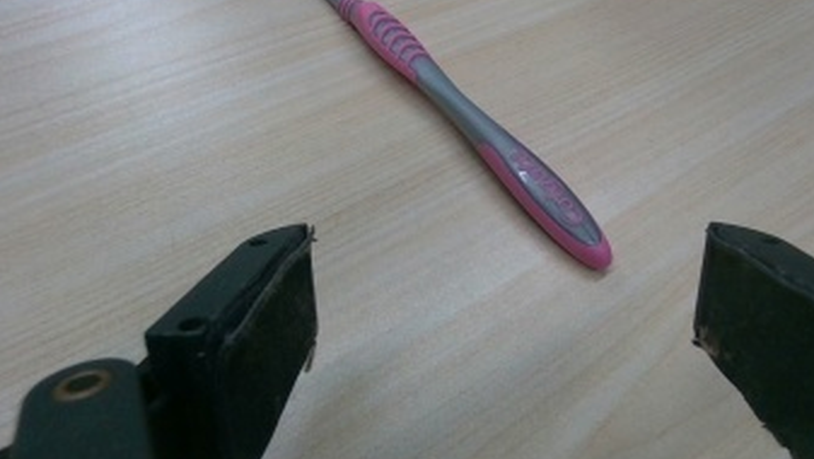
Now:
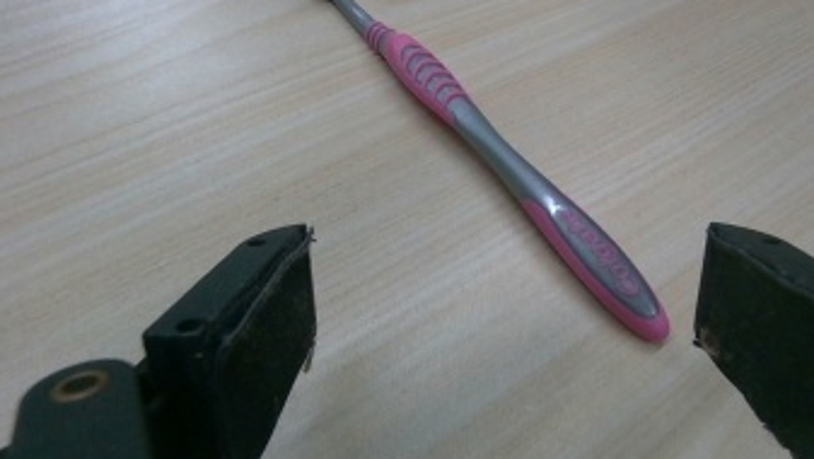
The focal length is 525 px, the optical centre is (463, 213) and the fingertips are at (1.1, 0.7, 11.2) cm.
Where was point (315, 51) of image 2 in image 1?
[290, 22]
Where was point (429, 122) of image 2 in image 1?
[395, 82]
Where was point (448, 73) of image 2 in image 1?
[412, 36]
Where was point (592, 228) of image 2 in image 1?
[541, 167]
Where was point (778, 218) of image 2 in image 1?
[719, 168]
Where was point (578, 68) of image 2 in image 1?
[537, 39]
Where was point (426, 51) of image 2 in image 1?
[392, 17]
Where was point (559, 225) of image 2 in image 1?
[510, 165]
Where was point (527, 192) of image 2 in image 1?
[483, 137]
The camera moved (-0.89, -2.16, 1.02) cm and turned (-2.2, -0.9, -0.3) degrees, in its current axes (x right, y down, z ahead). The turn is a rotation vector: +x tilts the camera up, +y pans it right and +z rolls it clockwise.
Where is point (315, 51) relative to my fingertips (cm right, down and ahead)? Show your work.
Match in image 1: (290, 22)
Lens distortion: small
Without the rotation = (290, 22) rotated by (2.2, 0.9, 0.3) degrees = (298, -1)
Disparity in y = -1 − 51 = -52 px
Pixels from centre = -1 − 213 = -214 px
Depth = (focal length × move down − pixels from centre × move ahead) / disparity = (525 × (-2.16) − (-214) × 1.02) / (-52) = (-1134 − (-218.28)) / (-52) = -915.72 / (-52) = 17.6 cm
Right of the camera = (x − centre x) × depth / focal length = (315 − 463) × 17.6 / 525 = -5.0 cm
Down from the camera = (y − centre y) × depth / focal length = (51 − 213) × 17.6 / 525 = -5.4 cm
From the fingertips = (right, down, depth) − fingertips = (-5.0, -5.4, 17.6) − (1.1, 0.7, 11.2) = (-6.1, -6.1, 6.4) cm
Between the fingers? no
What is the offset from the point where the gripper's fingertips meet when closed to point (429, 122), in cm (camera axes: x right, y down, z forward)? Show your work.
Match in image 1: (395, 82)
Lens distortion: small
Without the rotation = (395, 82) rotated by (2.2, 0.9, 0.3) degrees = (403, 60)
Disparity in y = 60 − 122 = -62 px
Pixels from centre = 60 − 213 = -153 px
Depth = (focal length × move down − pixels from centre × move ahead) / disparity = (525 × (-2.16) − (-153) × 1.02) / (-62) = (-1134 − (-156.06)) / (-62) = -977.94 / (-62) = 15.8 cm
Right of the camera = (x − centre x) × depth / focal length = (429 − 463) × 15.8 / 525 = -1.0 cm
Down from the camera = (y − centre y) × depth / focal length = (122 − 213) × 15.8 / 525 = -2.7 cm
From the fingertips = (right, down, depth) − fingertips = (-1.0, -2.7, 15.8) − (1.1, 0.7, 11.2) = (-2.1, -3.4, 4.6) cm
Between the fingers? no
